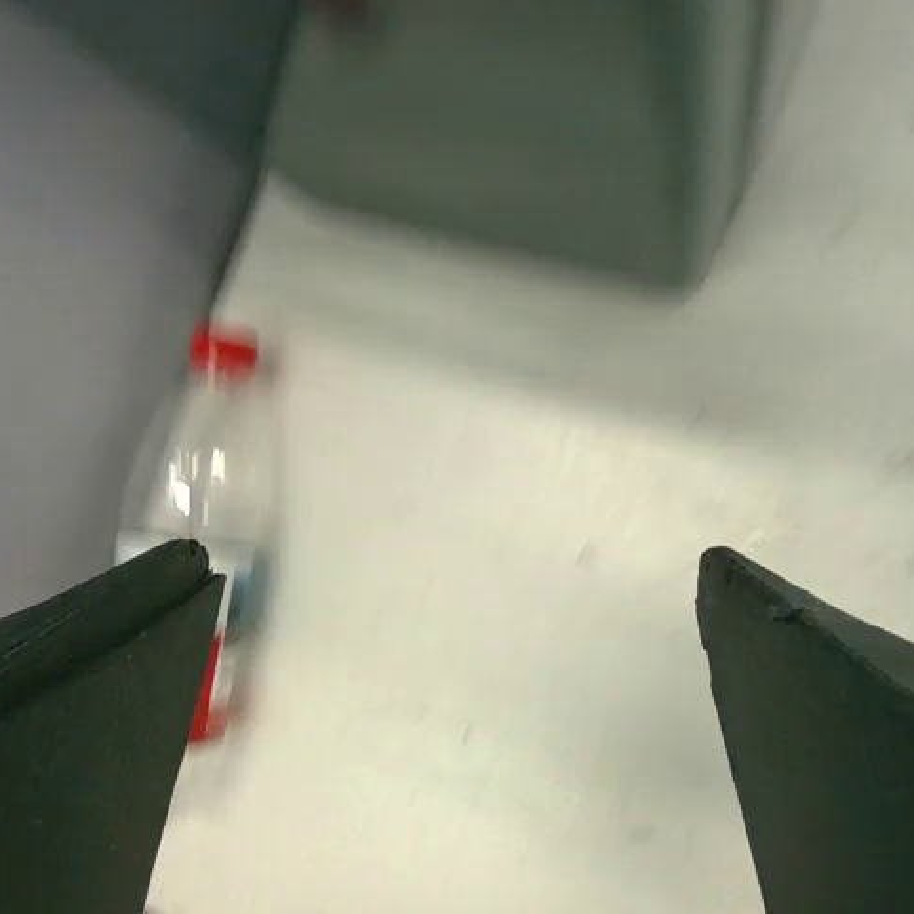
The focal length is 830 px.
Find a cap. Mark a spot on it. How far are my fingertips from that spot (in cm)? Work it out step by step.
Where the fingertips would meet: at (450, 560), depth ≈ 14.9 cm
Cap: at (223, 341), depth ≈ 40.7 cm
Ahead = object depth - fingertip depth = 40.7 - 14.9 = 25.8 cm
Right of the fingertips ≈ -12.1 cm
Down from the fingertips ≈ -7.9 cm
Straight-line distance = √(ahead² + right² + down²) = √(25.8² + (-12.1)² + (-7.9)²) = 29.6 cm
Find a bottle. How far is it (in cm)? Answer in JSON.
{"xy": [200, 494], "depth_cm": 44.0}
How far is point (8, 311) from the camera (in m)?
0.362
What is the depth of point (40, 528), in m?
0.416
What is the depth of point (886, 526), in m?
0.341
